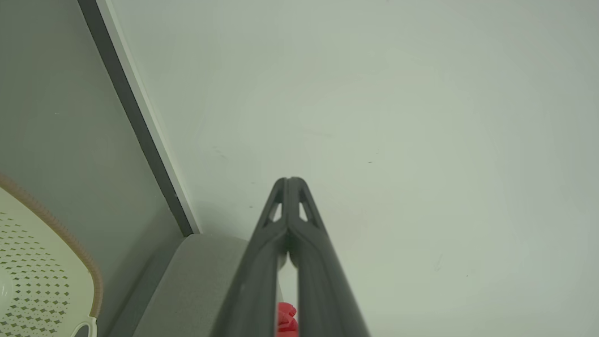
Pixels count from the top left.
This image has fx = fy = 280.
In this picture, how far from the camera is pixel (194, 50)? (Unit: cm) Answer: 55.9 centimeters
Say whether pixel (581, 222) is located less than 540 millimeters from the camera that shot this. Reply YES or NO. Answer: NO
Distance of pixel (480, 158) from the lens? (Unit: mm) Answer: 649 millimeters
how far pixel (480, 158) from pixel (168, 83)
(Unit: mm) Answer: 734 millimeters
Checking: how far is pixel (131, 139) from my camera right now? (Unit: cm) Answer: 69.3 centimeters
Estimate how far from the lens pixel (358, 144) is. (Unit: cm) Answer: 68.3 centimeters
